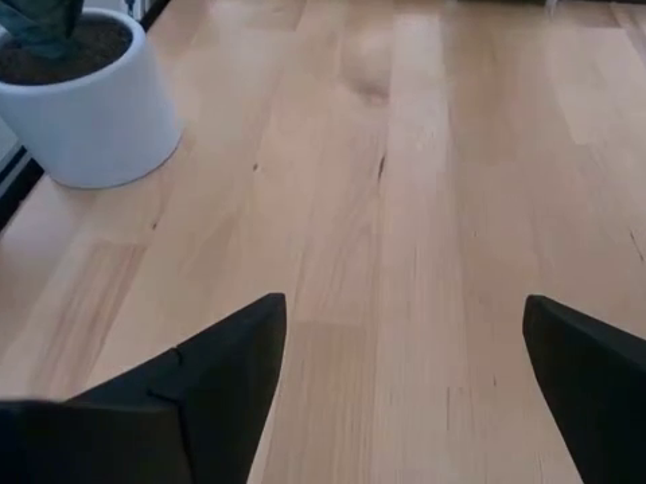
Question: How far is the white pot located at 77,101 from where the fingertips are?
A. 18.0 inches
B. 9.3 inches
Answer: B

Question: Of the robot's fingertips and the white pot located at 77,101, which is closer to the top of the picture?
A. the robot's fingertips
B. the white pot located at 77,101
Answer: B

